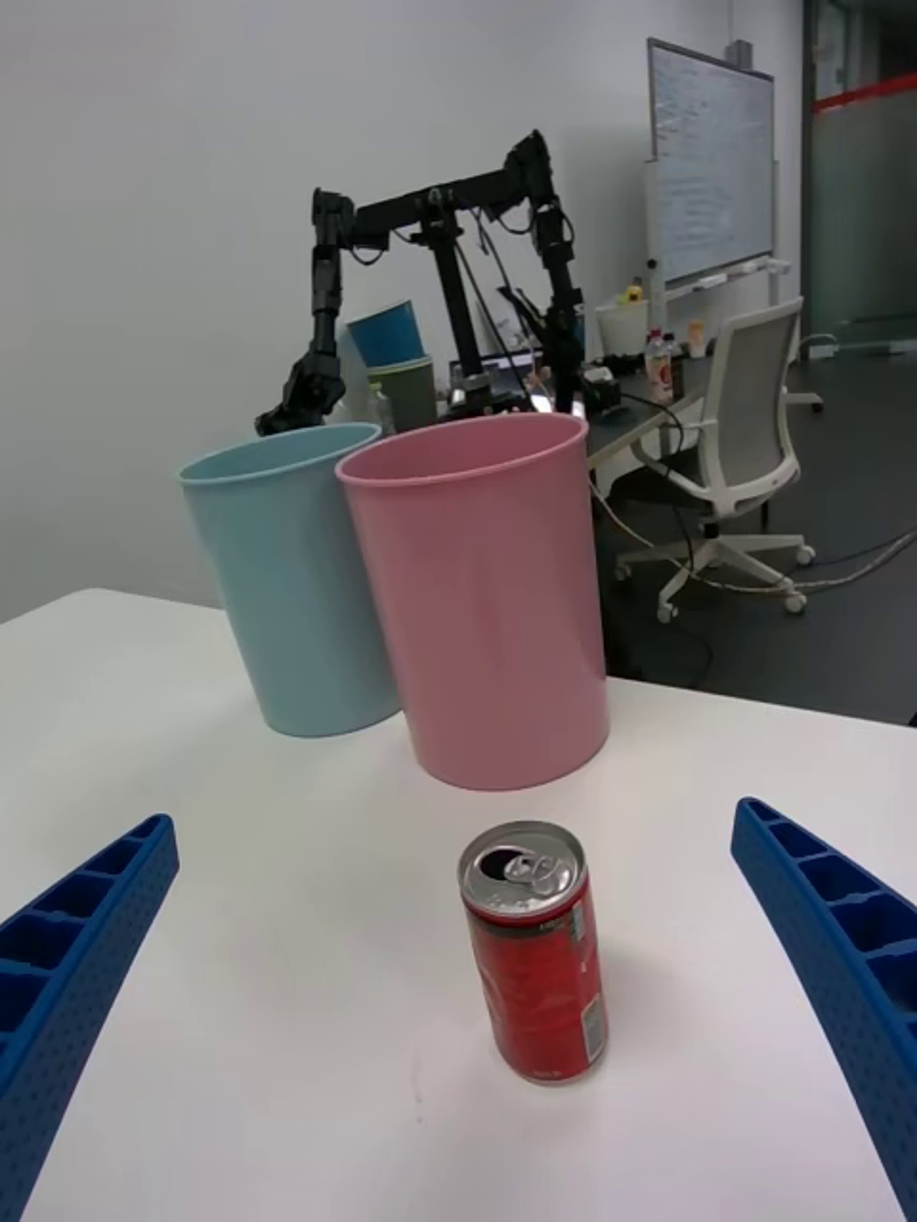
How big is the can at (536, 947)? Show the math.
Physical size ≈ 10.8 cm
Edges: (512, 824), (563, 1079)
Size in the image = sqrt((563 - 512)^2 + (1079 - 824)^2) = 260 px
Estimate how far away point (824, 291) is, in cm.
611.3
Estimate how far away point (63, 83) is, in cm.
145.1
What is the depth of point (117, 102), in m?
1.536
